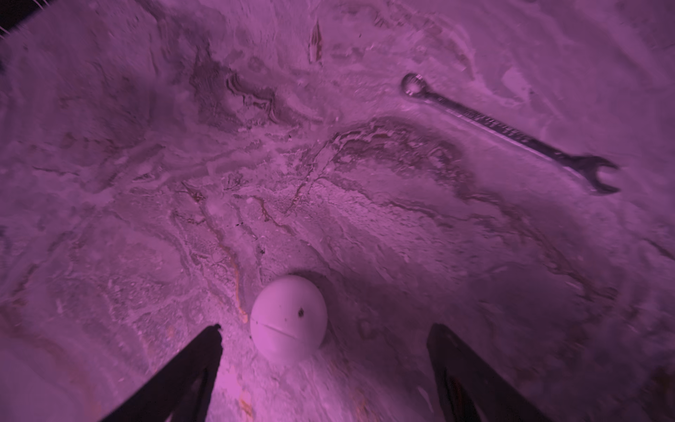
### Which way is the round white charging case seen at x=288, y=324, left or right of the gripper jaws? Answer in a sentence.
For alignment with the round white charging case seen at x=288, y=324, the direction of travel is left.

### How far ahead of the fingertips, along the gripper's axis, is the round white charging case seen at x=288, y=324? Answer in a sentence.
Only counting the approach direction, the round white charging case seen at x=288, y=324 is forward of the fingertip plane by 0.039 m.

